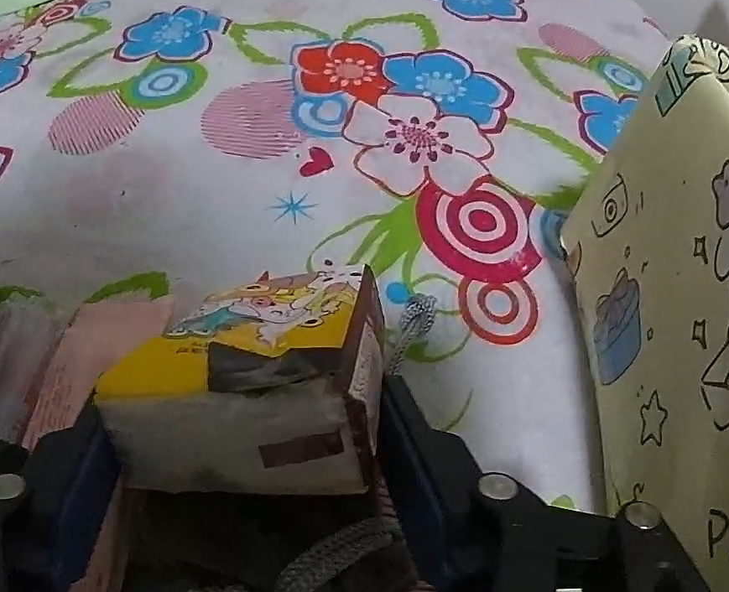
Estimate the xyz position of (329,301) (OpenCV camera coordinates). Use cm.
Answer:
(-0.8, 0.1, 11.5)

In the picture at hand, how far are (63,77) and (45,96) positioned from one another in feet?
0.067

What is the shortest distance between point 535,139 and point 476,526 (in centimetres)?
20.3

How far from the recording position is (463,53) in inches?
10.98

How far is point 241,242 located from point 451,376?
0.090 metres

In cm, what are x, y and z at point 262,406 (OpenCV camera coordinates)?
(-1.6, 1.8, 8.2)

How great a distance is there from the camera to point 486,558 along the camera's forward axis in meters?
0.072

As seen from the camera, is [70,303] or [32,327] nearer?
[32,327]

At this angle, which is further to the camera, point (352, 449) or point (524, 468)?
point (524, 468)

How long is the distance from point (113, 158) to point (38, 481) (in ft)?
0.597

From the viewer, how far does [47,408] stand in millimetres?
123

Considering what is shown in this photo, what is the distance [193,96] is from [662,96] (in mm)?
217

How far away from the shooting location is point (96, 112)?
0.232 meters

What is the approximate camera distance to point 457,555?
2.86 inches

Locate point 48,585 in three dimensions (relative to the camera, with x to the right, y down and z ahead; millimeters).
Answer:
(-43, 44, 57)

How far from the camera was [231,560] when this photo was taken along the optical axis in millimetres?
95

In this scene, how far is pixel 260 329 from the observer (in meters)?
0.101

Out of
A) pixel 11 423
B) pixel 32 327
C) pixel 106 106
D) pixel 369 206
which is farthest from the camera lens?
pixel 106 106

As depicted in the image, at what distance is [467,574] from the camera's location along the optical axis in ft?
0.229

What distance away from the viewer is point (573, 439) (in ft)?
0.497

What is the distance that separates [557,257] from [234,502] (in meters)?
0.149

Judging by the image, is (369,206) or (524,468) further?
(369,206)

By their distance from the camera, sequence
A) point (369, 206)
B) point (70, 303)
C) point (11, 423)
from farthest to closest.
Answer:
point (369, 206) → point (70, 303) → point (11, 423)
